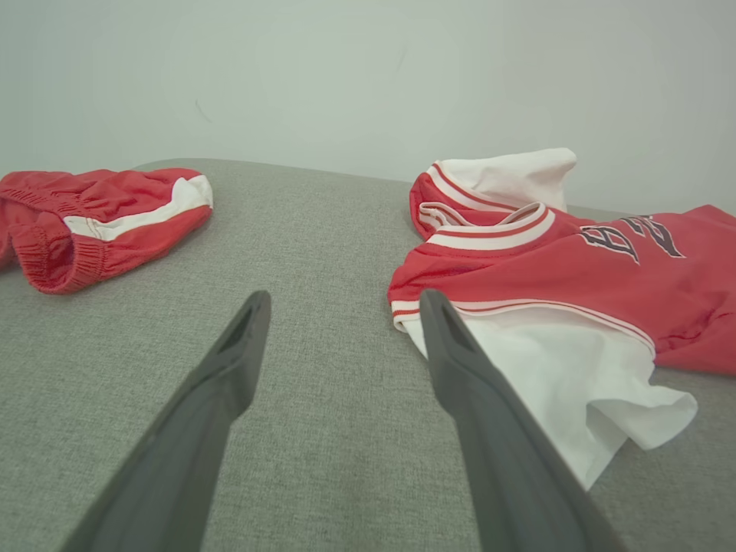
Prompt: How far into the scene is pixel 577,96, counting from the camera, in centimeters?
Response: approx. 59.4 centimeters

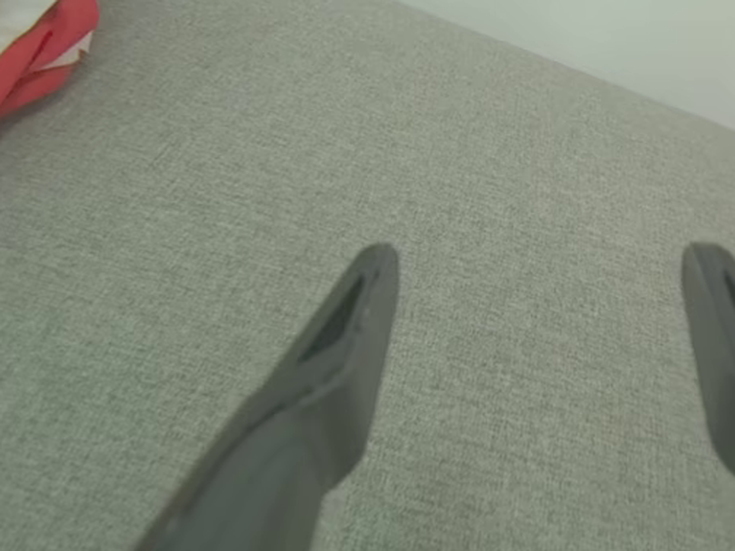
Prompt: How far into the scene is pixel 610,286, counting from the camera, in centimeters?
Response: approx. 26.6 centimeters

